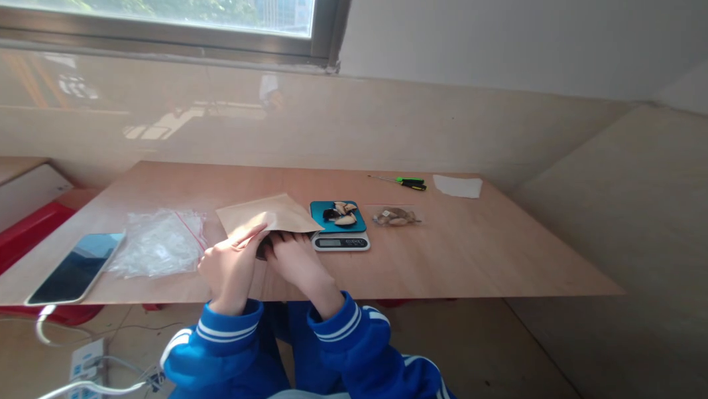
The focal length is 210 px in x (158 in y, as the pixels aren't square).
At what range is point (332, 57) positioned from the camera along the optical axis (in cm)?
45.5

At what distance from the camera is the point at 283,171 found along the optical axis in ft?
2.23

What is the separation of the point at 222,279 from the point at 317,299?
12.2 cm

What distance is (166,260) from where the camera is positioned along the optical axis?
13.83 inches

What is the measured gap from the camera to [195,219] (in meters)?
0.43

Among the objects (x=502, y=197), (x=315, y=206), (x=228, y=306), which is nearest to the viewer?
(x=228, y=306)

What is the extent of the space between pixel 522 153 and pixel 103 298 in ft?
3.96

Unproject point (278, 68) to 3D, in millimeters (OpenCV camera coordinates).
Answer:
(-181, -419, 449)

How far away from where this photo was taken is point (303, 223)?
377 millimetres

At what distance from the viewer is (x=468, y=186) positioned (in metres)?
0.83

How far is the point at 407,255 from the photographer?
20.99 inches

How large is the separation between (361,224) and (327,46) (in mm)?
545

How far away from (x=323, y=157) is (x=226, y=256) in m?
0.54

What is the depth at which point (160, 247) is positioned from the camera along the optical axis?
36.2 cm

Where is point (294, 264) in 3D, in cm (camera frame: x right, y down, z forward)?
(-8.6, 12.1, 29.6)

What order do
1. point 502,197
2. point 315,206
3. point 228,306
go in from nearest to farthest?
point 228,306, point 315,206, point 502,197

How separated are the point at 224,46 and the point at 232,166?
0.41 m

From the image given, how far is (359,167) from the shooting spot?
2.515ft

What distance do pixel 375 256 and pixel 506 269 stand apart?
0.30 m

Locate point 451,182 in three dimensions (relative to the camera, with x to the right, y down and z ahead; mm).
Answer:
(327, -83, 826)

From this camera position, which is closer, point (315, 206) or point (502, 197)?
point (315, 206)
